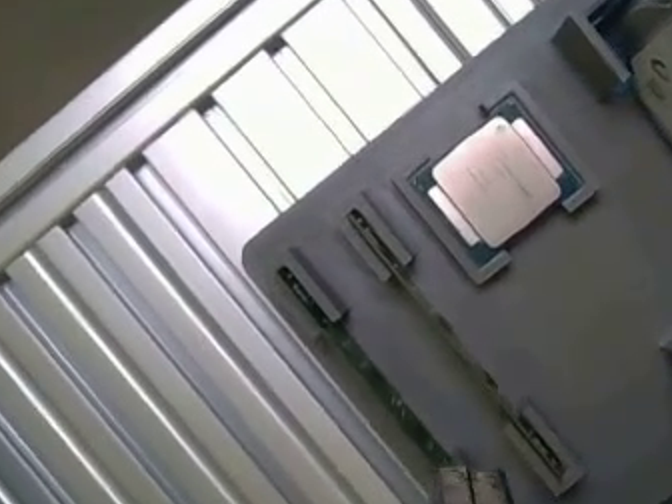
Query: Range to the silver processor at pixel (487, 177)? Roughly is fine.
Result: Estimated at 31 centimeters.
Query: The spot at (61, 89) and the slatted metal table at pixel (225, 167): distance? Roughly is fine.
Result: Close to 98 centimeters.
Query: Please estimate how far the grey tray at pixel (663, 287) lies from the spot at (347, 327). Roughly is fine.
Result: Approximately 13 centimeters.
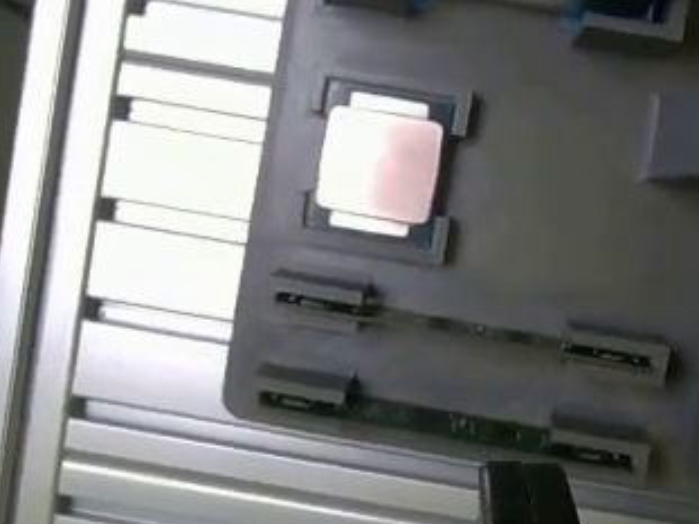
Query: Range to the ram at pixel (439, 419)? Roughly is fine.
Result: Estimated at 34 centimeters.
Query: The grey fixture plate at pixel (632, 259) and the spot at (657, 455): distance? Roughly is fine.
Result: Close to 7 centimeters.
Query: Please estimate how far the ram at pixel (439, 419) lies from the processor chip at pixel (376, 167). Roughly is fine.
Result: Approximately 10 centimeters.
